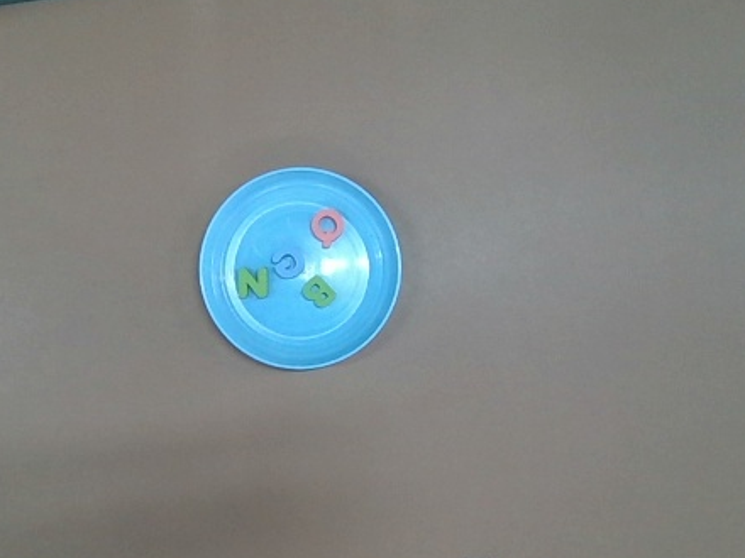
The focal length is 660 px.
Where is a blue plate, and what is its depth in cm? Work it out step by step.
Location: (298, 257)
Edge pixels: (300, 168), (300, 369)
Apparent span = 369 - 168 = 201 px
Real span ≈ 19.9 cm
Distance from the camera = focal length × real span / apparent span = 660 × 19.9 / 201 = 65.3 cm
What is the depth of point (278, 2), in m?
0.665
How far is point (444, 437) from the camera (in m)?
0.659
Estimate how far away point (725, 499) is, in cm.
64.8
